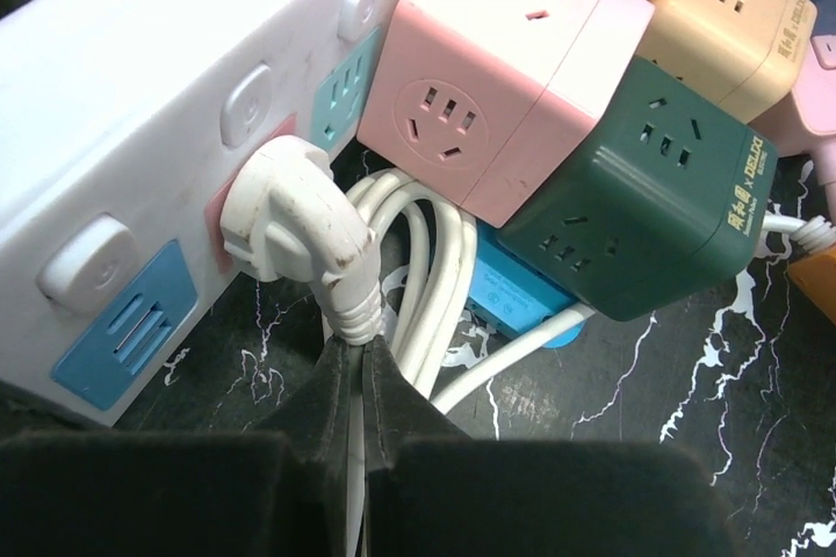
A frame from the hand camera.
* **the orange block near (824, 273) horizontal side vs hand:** right
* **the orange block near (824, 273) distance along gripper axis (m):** 0.053
